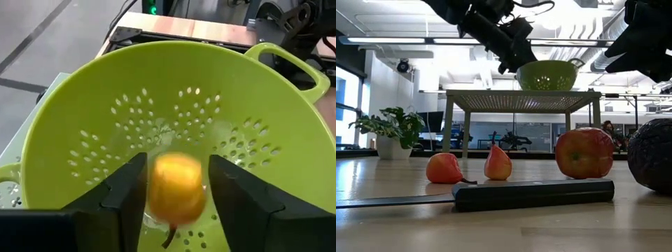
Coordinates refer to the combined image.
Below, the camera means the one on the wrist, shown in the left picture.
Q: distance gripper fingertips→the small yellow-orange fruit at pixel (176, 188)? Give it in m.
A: 0.021 m
